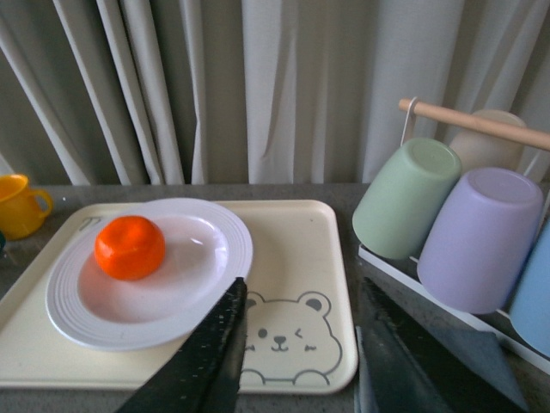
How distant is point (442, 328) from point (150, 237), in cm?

~30.9 centimetres

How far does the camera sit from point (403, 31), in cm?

Roughly 39.4 centimetres from the viewpoint.

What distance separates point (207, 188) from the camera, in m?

Depth: 0.562 metres.

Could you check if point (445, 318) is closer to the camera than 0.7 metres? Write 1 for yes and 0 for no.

1

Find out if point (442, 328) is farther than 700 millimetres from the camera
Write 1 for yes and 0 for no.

0

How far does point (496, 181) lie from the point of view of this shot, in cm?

24.8 centimetres, roughly.

